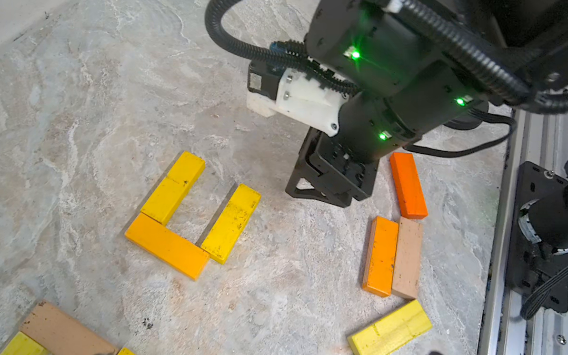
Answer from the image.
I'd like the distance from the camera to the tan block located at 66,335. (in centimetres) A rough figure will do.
~28 centimetres

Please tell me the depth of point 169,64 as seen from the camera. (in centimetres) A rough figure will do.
~47 centimetres

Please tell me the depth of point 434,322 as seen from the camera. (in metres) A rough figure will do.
~0.37 metres

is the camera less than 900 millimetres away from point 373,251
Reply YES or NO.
YES

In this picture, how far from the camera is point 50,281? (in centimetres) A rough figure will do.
~31 centimetres

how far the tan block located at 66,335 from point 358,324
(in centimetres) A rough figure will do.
~28 centimetres

